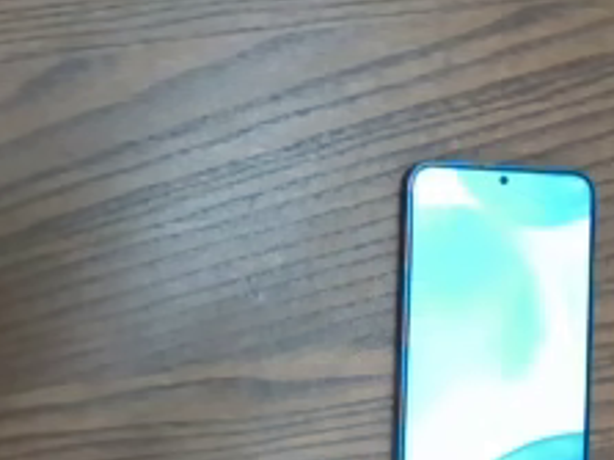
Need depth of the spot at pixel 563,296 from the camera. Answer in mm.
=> 351
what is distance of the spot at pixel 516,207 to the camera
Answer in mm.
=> 348
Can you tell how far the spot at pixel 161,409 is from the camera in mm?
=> 325
